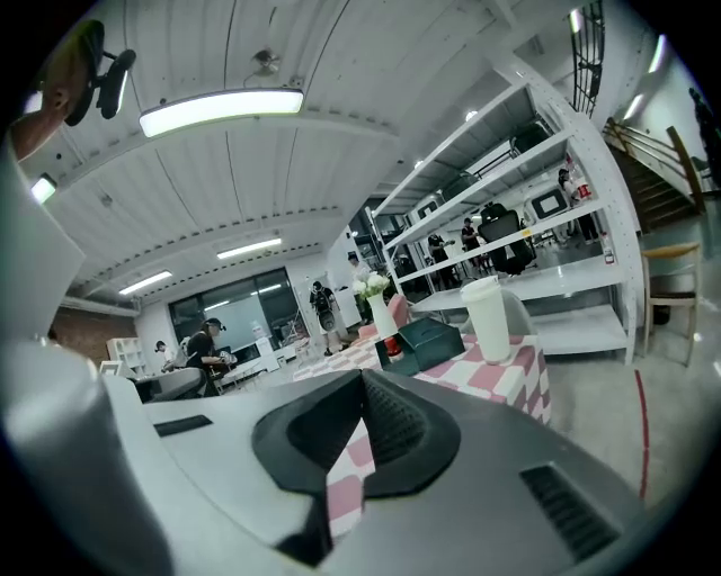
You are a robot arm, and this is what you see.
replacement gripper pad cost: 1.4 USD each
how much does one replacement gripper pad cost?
A replacement gripper pad costs 1.4 USD.

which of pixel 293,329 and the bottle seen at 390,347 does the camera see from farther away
Pixel 293,329.

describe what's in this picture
A fisheye view over a gripper facing a checked-cloth table with flowers, a dark box and a white cup-like container, in a workshop with metal shelves and several people in the background.

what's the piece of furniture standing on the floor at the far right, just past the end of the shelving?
a wooden chair

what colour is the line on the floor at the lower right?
red

